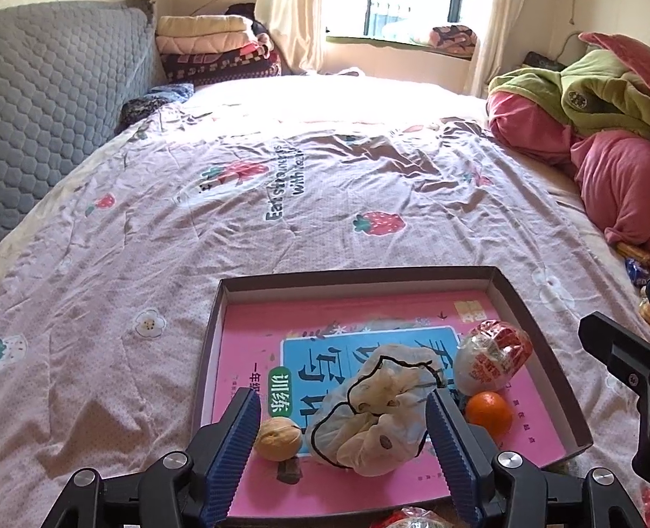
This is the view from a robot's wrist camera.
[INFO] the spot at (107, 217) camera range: 45.6cm
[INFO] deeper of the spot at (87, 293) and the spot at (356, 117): the spot at (356, 117)
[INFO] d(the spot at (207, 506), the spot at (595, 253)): 64.5cm
